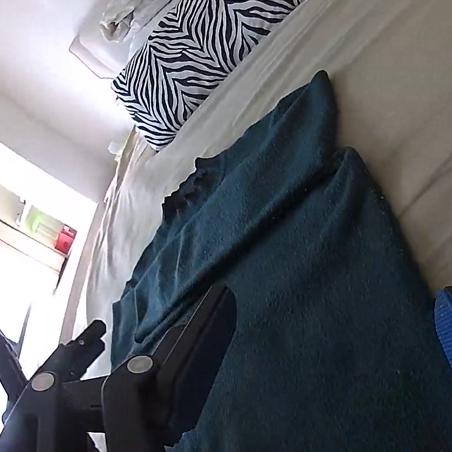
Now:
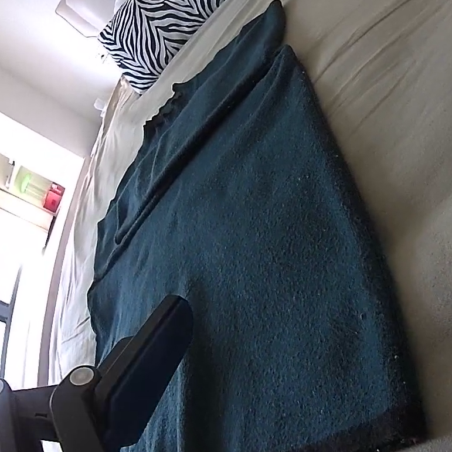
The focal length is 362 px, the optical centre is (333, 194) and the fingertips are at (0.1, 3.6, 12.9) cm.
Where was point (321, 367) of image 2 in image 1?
out of view
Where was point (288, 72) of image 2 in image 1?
[359, 194]
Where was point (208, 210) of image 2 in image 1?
[259, 359]
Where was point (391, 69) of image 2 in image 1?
out of view
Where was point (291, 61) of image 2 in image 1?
[361, 178]
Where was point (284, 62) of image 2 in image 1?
[353, 178]
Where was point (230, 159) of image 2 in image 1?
[284, 298]
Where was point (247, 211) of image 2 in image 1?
[319, 385]
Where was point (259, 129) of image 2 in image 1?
[324, 269]
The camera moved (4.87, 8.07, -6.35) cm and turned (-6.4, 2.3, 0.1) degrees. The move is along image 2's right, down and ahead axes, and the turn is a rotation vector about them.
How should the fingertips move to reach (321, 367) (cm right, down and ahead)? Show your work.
Same point in image 1: out of view, so can't triangulate
Depth: about 16.3 cm
Right of the camera: about -0.6 cm
Down from the camera: about 8.5 cm
Offset = (right, down, depth) - fingertips = (-0.6, 8.5, 16.3) - (0.1, 3.6, 12.9) = (-0.7, 4.9, 3.4) cm
If I closed now, would that point be between the fingertips? no
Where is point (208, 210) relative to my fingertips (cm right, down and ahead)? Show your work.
Same point in image 1: (259, 359)
Lens distortion: too large to triangulate
Depth: about 31.0 cm
Right of the camera: about -11.2 cm
Down from the camera: about 1.5 cm
Offset = (right, down, depth) - fingertips = (-11.2, 1.5, 31.0) - (0.1, 3.6, 12.9) = (-11.3, -2.1, 18.1) cm
If I closed now, would that point be between the fingertips? no
